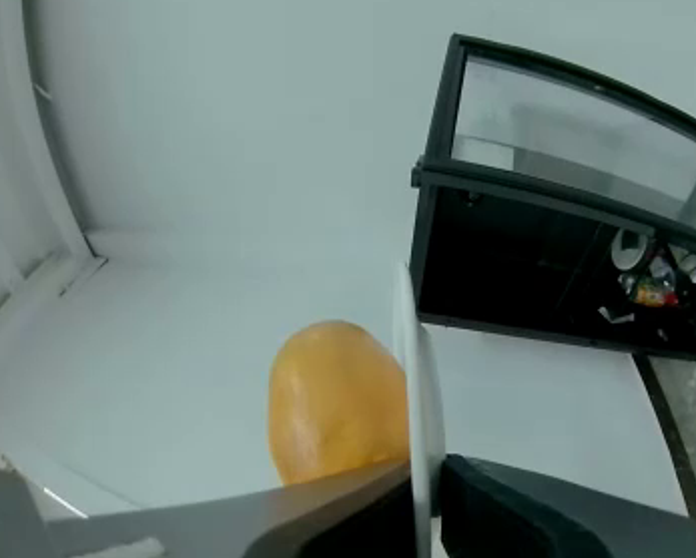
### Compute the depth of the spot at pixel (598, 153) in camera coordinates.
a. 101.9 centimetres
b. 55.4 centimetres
b.

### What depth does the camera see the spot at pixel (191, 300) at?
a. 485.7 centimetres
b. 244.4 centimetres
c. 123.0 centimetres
c.

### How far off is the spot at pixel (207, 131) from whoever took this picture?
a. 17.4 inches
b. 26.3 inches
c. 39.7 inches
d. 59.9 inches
c.

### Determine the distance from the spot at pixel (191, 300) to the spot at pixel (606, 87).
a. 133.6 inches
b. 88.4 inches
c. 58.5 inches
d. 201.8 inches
c.

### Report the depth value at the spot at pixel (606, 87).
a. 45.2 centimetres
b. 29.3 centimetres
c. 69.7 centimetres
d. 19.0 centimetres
a.

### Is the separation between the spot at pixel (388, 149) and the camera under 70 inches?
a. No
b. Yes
b.

